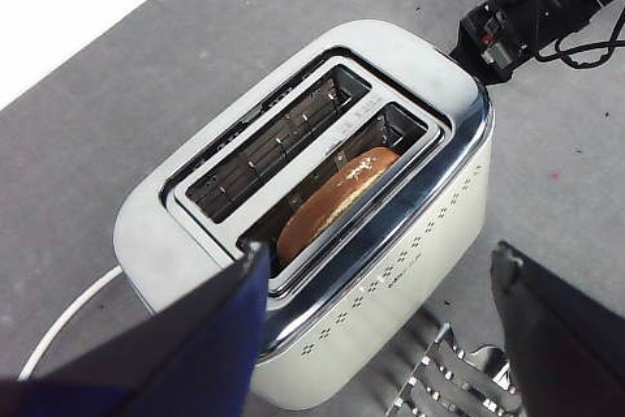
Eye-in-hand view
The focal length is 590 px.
A ruler laid along the bread would read about 9.5cm.
Going straight from the bread @ (x=353, y=179) to the toaster @ (x=367, y=85) covers 7.9cm.
